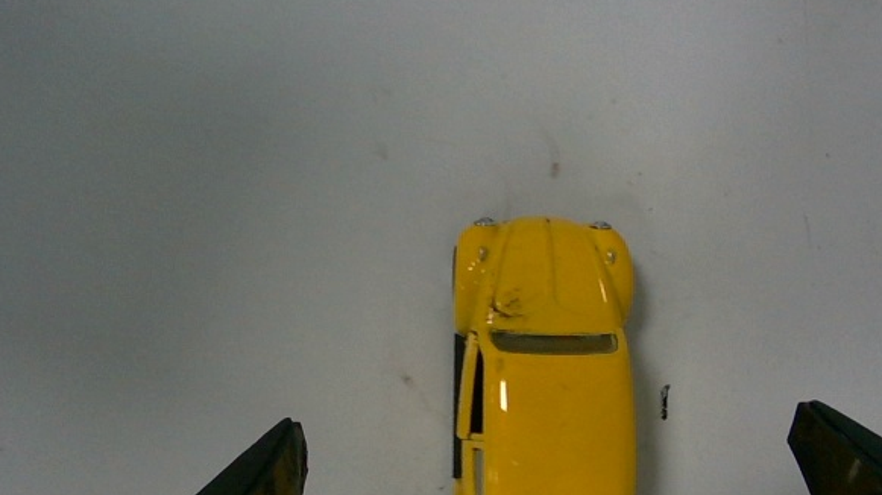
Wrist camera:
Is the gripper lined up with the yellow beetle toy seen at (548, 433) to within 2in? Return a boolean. true
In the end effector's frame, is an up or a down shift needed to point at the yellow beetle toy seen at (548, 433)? down
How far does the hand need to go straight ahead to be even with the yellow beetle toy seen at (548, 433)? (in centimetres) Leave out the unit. 2.3
